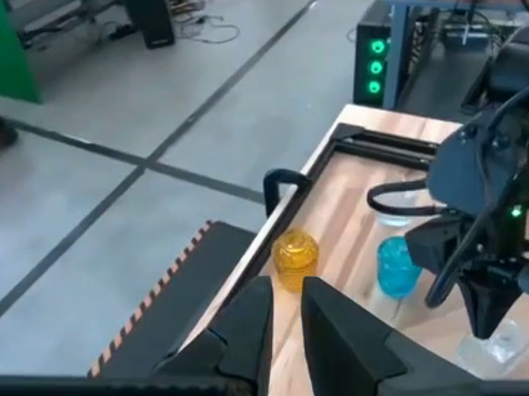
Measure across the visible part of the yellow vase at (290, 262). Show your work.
Real span: about 8.4 cm
Opposite edges: (277, 276), (314, 240)
Apparent span = sqrt((314 - 277)^2 + (276 - 240)^2) = 52 px
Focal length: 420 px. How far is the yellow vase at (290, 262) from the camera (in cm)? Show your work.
Depth = focal length * real span / apparent span = 420 * 8.4 / 52 = 67.8 cm
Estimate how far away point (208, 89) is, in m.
2.94
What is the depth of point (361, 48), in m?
2.24
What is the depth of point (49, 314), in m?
1.76
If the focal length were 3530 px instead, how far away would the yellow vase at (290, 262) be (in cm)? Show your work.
Depth = focal length * real span / apparent span = 3530 * 8.4 / 52 = 570.2 cm
